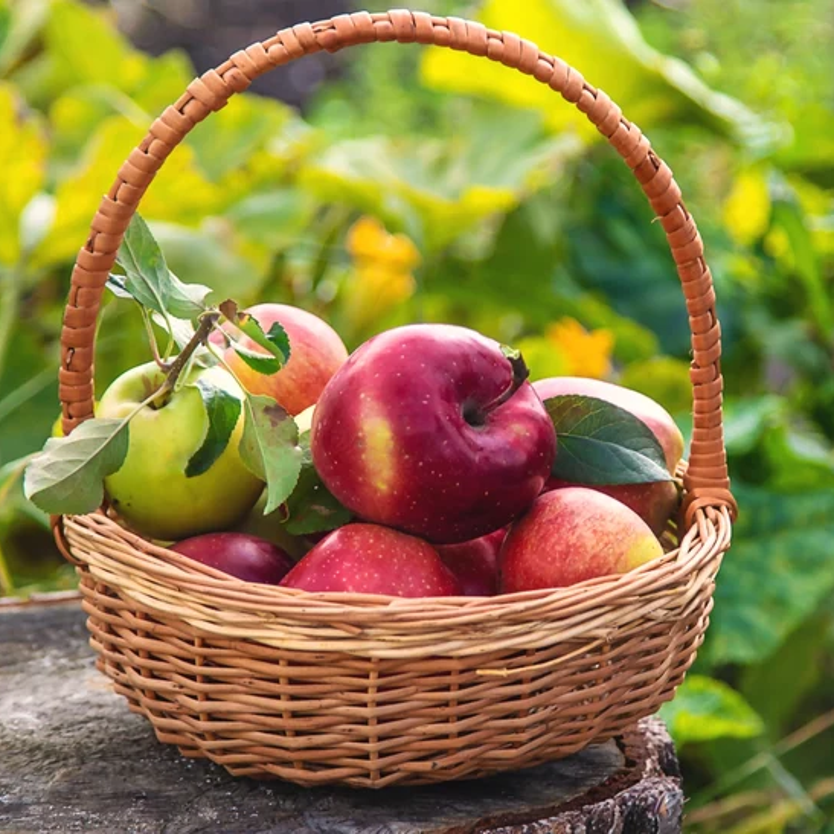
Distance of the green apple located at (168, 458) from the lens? I'd estimate 68.9cm.
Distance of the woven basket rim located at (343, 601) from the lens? I'd estimate 63.8cm.
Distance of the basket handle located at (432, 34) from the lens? I'd estimate 66.5cm.
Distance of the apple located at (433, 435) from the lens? I'd estimate 66.5cm.
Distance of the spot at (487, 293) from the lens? I'd estimate 126.0cm.
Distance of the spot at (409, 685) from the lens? I'd estimate 64.7cm.
